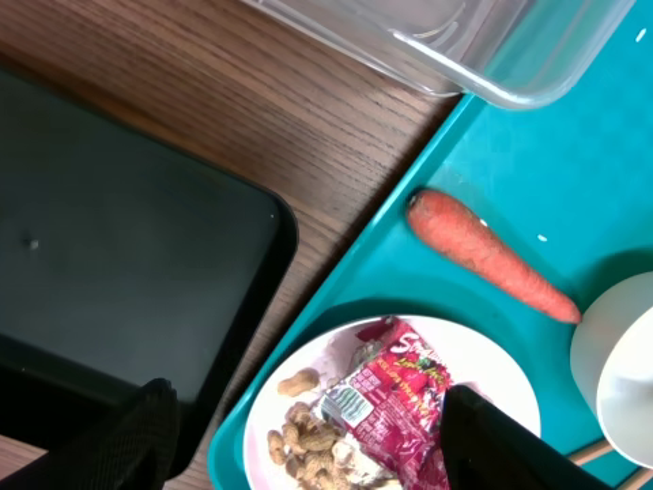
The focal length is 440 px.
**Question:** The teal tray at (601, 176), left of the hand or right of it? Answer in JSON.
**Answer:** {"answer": "right"}

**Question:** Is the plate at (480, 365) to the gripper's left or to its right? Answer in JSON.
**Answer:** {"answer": "right"}

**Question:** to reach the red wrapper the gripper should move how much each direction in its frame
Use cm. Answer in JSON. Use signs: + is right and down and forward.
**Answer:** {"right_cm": 4.3, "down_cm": 12.6, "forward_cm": 12.2}

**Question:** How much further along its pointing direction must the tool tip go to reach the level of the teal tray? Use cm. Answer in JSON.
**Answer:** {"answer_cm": 17.4}

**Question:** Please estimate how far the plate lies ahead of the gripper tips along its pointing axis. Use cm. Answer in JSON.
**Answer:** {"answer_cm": 13.8}

